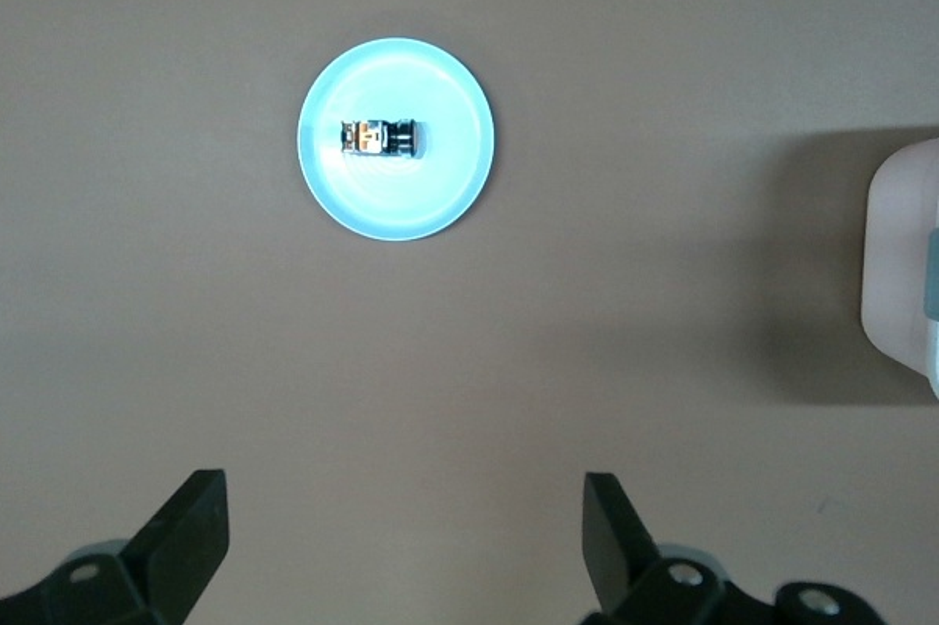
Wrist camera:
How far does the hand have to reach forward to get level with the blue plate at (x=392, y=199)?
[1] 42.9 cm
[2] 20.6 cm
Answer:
1
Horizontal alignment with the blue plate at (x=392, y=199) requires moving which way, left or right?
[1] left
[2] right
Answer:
1
